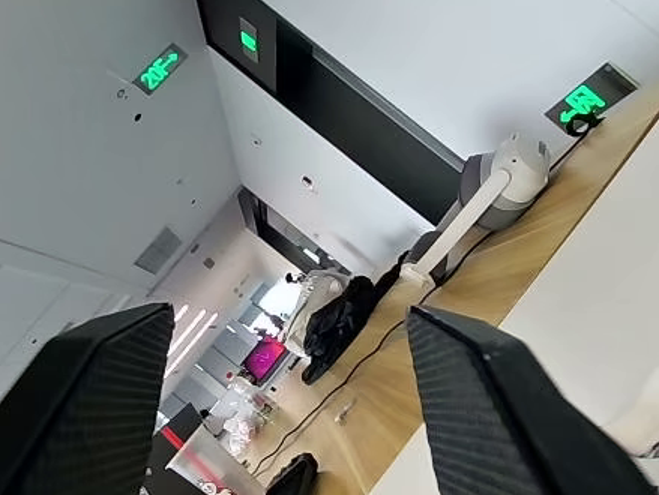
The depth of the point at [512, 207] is 27 in.
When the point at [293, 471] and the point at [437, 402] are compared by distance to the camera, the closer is the point at [437, 402].
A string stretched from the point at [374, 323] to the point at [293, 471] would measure 20 in.
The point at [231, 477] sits 27 in from the camera.
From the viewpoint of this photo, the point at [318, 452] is 27 in away.
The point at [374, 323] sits 43 in from the camera.
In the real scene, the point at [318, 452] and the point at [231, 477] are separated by 6 in, point to point.
